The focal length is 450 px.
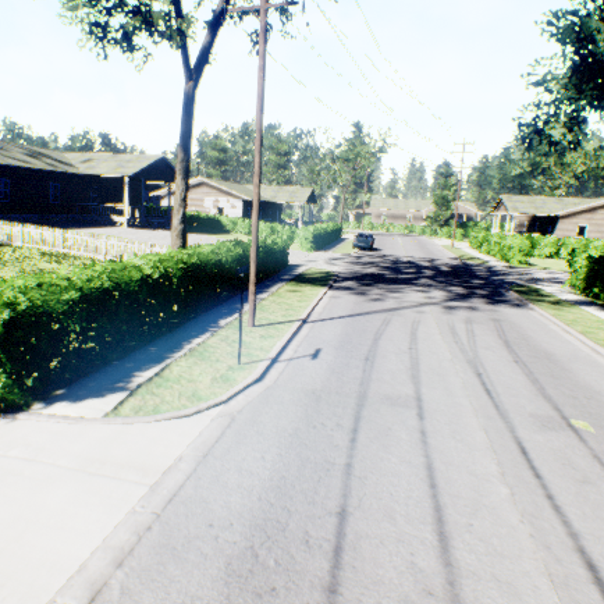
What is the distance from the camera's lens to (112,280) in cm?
1014

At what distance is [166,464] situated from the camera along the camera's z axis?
20.9 feet

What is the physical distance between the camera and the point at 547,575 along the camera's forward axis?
5.00m

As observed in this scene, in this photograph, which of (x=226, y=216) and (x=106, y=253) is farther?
(x=226, y=216)

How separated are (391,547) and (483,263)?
34377 millimetres

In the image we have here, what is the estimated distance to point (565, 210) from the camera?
2097 inches

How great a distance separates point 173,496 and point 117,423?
2201 millimetres

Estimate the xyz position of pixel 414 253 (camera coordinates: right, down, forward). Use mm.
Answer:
(10552, -4649, 42753)

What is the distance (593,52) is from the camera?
14514mm

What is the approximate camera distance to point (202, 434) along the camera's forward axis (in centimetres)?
726

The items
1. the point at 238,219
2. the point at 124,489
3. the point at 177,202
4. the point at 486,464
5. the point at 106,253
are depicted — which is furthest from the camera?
the point at 238,219

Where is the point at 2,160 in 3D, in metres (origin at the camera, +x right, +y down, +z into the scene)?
(-20.12, -9.49, 28.50)

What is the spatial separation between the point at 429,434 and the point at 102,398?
5876mm

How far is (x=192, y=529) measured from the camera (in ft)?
17.0

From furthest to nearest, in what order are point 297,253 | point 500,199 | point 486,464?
1. point 500,199
2. point 297,253
3. point 486,464

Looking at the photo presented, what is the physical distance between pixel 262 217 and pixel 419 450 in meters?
54.5

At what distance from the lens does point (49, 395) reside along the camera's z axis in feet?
26.5

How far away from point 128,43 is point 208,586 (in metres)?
18.8

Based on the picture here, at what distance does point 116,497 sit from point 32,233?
21.3m

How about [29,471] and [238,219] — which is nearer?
[29,471]

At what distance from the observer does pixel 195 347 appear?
1130 centimetres

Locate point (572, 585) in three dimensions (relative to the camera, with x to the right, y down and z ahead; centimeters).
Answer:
(279, 293, 490)

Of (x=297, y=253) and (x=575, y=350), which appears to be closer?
(x=575, y=350)
